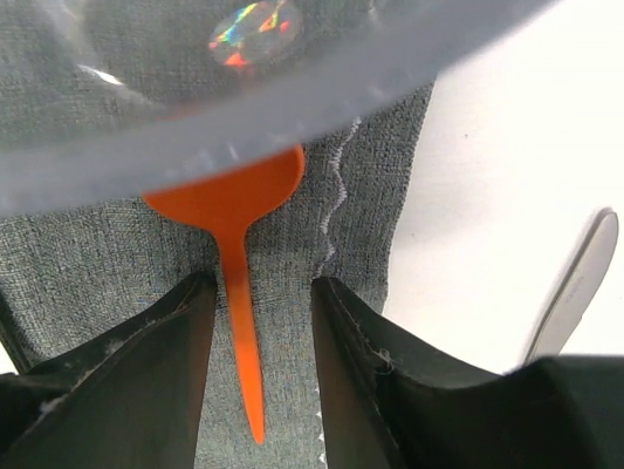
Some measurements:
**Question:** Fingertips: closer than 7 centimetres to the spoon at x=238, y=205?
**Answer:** Yep

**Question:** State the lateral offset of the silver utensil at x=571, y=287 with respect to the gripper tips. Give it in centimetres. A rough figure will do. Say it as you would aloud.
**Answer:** Right twelve centimetres

